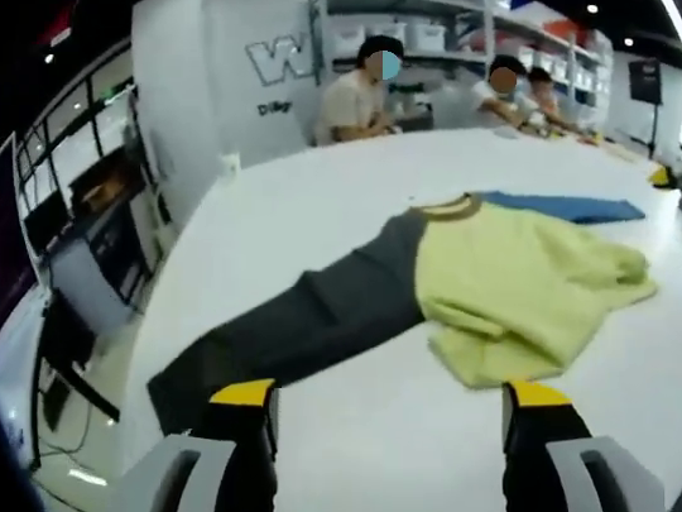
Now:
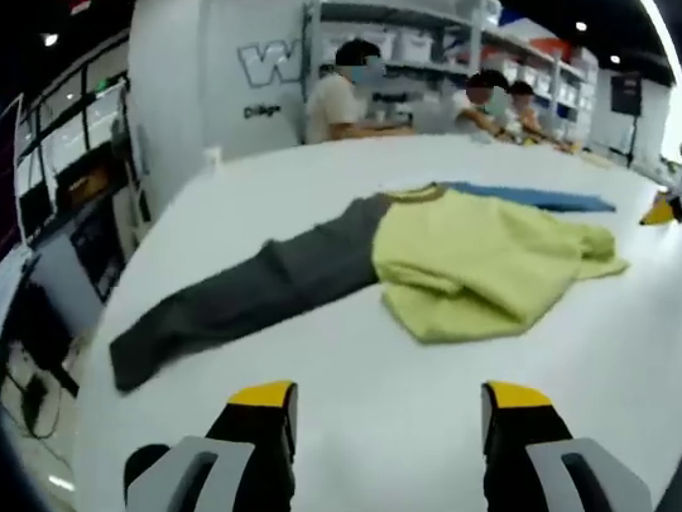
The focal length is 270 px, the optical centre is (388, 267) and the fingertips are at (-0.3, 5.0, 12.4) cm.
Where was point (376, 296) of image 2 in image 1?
[423, 337]
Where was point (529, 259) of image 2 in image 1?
[566, 287]
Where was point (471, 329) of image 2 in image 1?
[515, 371]
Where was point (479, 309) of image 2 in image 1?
[521, 347]
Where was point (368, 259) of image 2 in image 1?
[411, 292]
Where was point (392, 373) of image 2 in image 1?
[440, 417]
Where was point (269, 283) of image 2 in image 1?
[312, 320]
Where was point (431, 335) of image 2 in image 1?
[478, 380]
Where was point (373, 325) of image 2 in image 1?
[420, 369]
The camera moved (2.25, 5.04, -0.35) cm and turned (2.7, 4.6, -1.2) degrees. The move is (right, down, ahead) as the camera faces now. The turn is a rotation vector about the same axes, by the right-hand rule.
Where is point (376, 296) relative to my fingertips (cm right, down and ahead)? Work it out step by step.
Match in image 1: (423, 337)
Lens distortion: small
Corrected for the turn = (423, 337) rotated by (-2.7, -4.6, 1.2) degrees = (400, 351)
Disparity in y = 351 - 296 = 55 px
Pixels from centre = 351 - 267 = 84 px
Depth = (focal length · move down - pixels from centre · move ahead) / disparity = (270 · 5.04 - 84 · (-0.35)) / 55 = (1360.8 - (-29.4)) / 55 = 1390.2 / 55 = 25.3 cm
Right of the camera = (x - centre x) · depth / focal length = (376 - 388) · 25.3 / 270 = -1.1 cm
Down from the camera = (y - centre y) · depth / focal length = (296 - 267) · 25.3 / 270 = 2.7 cm
From the fingertips = (right, down, depth) - fingertips = (-1.1, 2.7, 25.3) - (-0.3, 5.0, 12.4) = (-0.8, -2.3, 12.9) cm
Between the fingers? no
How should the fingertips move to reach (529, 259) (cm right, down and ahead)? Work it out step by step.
Match in image 1: (566, 287)
Lens distortion: too large to triangulate
Depth ≈ 27.7 cm
Right of the camera ≈ 16.1 cm
Down from the camera ≈ -0.8 cm
From the fingertips = (right, down, depth) - fingertips = (16.1, -0.8, 27.7) - (-0.3, 5.0, 12.4) = (16.4, -5.8, 15.3) cm
Between the fingers? no
